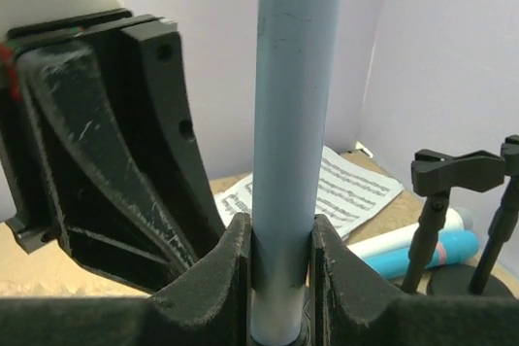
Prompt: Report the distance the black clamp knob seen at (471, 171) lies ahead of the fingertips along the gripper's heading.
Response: approx. 0.155 metres

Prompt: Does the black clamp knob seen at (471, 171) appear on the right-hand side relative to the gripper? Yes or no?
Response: yes

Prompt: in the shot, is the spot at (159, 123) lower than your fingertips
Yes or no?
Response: no

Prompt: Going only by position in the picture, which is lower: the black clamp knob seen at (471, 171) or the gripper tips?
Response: the gripper tips

